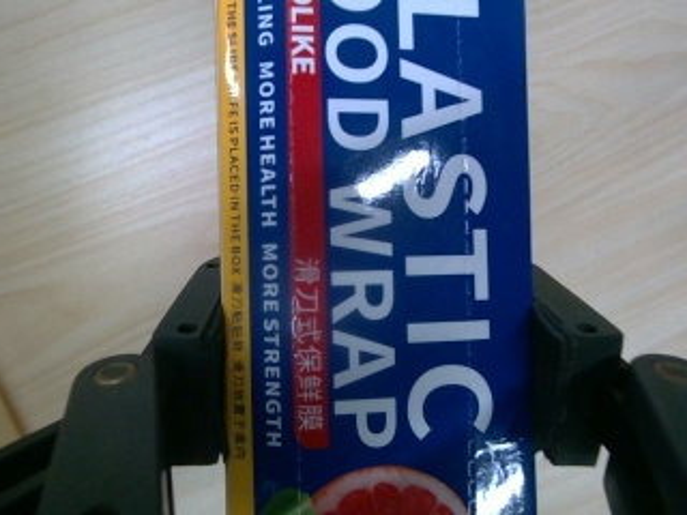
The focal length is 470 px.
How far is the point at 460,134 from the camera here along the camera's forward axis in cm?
8.3

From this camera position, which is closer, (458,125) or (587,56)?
(458,125)

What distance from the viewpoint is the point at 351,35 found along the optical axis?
0.266 feet

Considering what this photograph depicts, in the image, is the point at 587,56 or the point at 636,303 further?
the point at 636,303

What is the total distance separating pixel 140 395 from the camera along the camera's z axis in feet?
0.202

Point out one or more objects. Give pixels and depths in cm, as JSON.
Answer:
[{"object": "plastic-wrap box", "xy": [389, 269], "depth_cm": 8.0}]

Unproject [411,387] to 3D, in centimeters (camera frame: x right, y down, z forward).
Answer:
(1.1, 2.2, 8.0)

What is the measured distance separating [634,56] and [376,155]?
213 millimetres

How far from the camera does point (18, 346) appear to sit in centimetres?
19.1

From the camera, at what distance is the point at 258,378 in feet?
0.254

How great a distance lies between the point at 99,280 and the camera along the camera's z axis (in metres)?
0.195

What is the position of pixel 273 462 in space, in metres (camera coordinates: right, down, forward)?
(-0.012, 0.034, 0.077)

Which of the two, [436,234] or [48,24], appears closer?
[436,234]

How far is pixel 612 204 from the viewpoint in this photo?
239mm

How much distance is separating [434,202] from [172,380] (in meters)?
0.052

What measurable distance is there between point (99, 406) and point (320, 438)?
0.035 metres

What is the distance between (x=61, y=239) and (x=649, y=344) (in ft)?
0.968

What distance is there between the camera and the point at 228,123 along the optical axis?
0.079 m
